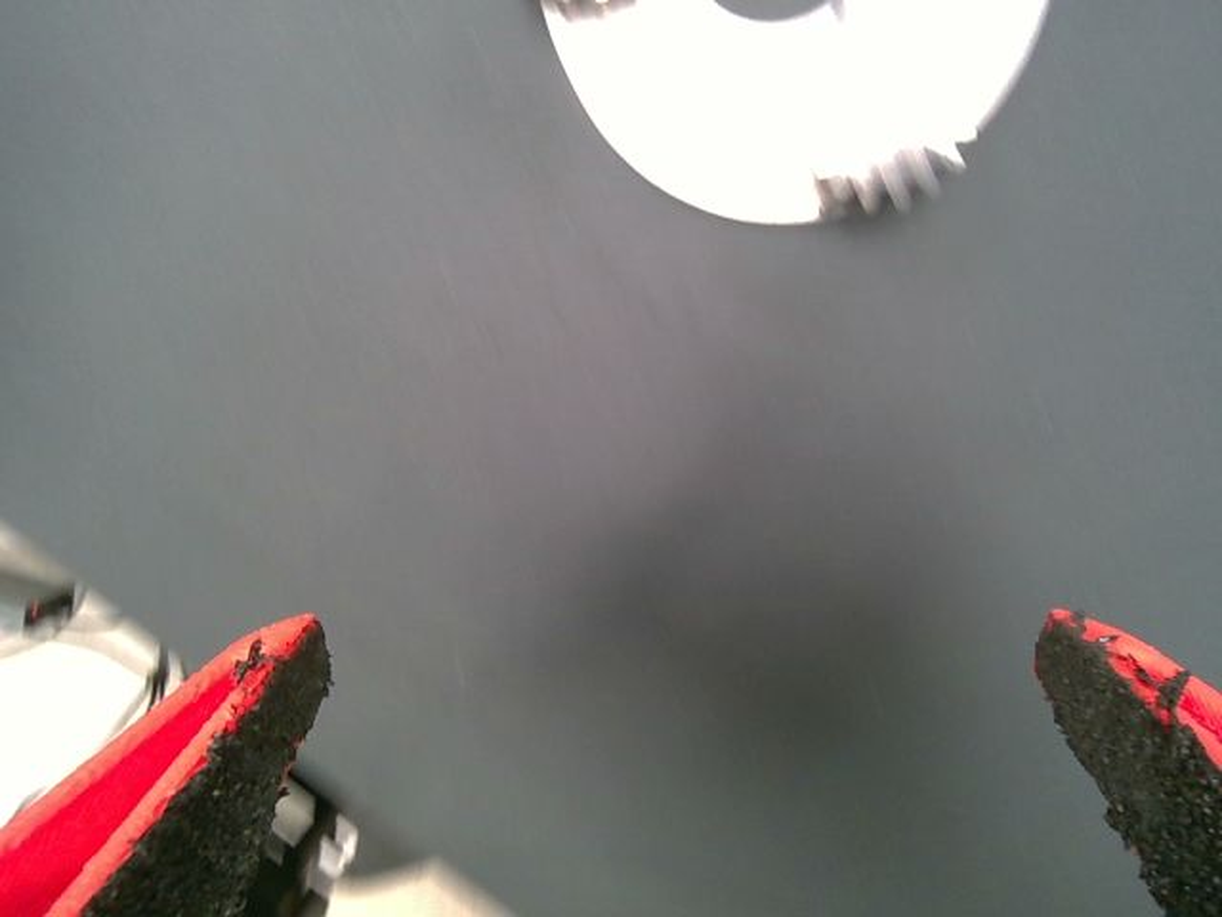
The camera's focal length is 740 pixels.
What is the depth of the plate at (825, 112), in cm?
20.7
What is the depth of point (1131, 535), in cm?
23.1
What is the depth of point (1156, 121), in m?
0.20
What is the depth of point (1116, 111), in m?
0.20
